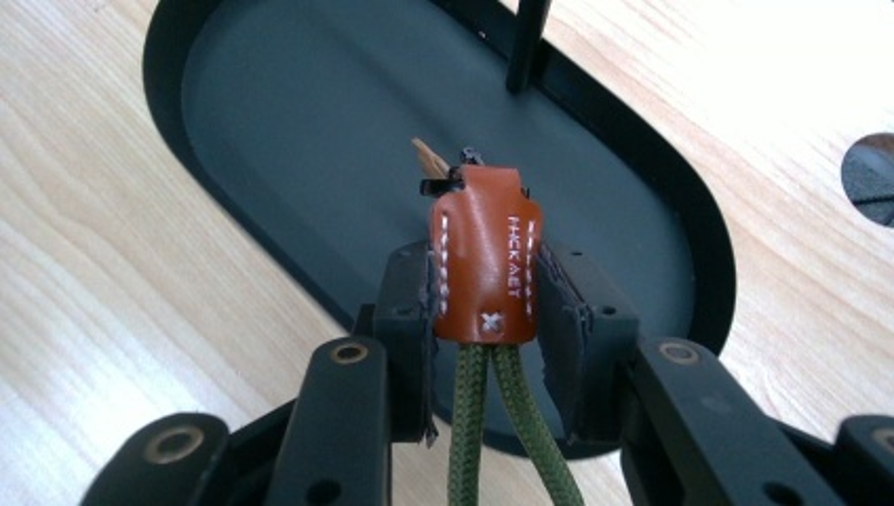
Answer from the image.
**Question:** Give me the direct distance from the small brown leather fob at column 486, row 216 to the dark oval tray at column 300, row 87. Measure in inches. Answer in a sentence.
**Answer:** distance from the small brown leather fob at column 486, row 216 to the dark oval tray at column 300, row 87 is roughly 7.1 inches

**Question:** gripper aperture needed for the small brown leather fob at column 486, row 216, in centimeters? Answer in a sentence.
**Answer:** Side to side, the width of the small brown leather fob at column 486, row 216 is about 2.1 centimeters.

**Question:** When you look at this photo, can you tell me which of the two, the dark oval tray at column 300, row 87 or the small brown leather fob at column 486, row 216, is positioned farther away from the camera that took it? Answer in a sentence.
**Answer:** Of the dark oval tray at column 300, row 87 and the small brown leather fob at column 486, row 216, the one with the larger depth is the dark oval tray.

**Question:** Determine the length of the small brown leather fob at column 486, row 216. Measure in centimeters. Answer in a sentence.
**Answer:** Along its longest axis, the small brown leather fob at column 486, row 216 measures 3.7 centimeters.

